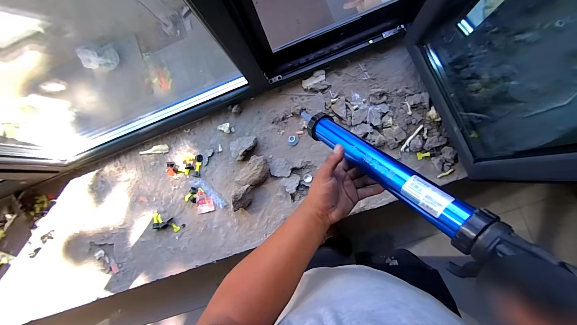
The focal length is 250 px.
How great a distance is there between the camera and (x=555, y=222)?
4.276 ft

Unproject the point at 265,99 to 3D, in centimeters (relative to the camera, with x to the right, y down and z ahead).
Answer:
(-9.2, -25.6, 101.9)

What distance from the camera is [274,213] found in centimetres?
98.7

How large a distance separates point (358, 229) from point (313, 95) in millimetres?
772

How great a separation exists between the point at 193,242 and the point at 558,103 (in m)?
1.449

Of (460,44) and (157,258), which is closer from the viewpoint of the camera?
(460,44)

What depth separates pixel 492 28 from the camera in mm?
892

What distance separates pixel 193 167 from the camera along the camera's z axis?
1.038m

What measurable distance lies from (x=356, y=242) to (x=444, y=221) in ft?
3.440

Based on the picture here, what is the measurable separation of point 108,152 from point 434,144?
4.381 ft

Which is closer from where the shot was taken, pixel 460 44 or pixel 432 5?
pixel 432 5

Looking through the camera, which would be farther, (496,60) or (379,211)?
(379,211)

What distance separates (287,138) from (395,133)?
0.405 metres

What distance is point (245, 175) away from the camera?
97.5 cm

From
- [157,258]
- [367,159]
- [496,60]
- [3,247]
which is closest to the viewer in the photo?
[367,159]

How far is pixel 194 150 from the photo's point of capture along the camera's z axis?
1044 millimetres

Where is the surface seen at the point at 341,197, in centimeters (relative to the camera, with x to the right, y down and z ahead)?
(10.3, 6.7, 48.1)

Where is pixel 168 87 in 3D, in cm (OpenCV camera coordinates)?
(-52.1, -32.5, 108.7)

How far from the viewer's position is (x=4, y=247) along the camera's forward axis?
1.174 meters

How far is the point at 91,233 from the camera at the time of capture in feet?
3.585

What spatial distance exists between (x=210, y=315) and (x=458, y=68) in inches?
42.09

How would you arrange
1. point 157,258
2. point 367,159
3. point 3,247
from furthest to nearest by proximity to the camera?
1. point 3,247
2. point 157,258
3. point 367,159

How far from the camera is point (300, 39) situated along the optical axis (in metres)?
0.925
